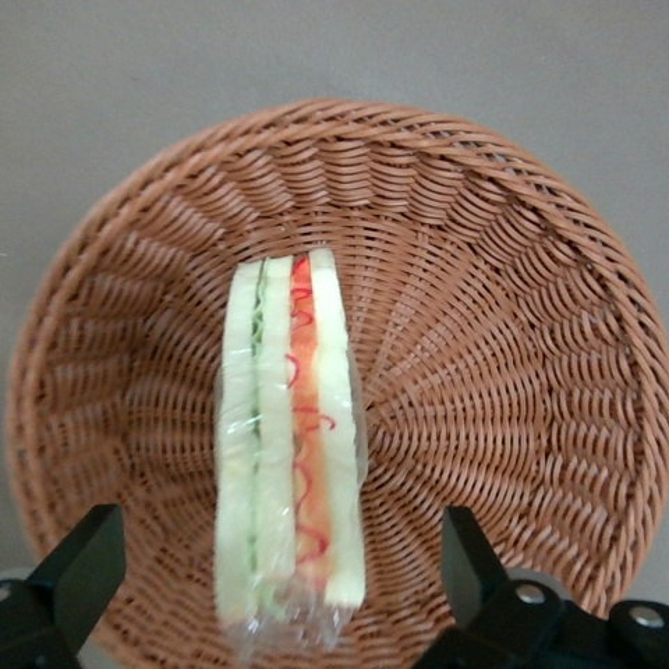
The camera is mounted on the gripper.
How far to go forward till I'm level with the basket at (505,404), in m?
0.114 m

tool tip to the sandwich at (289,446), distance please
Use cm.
2.2 cm

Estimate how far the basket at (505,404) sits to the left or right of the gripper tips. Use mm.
right by 104 mm

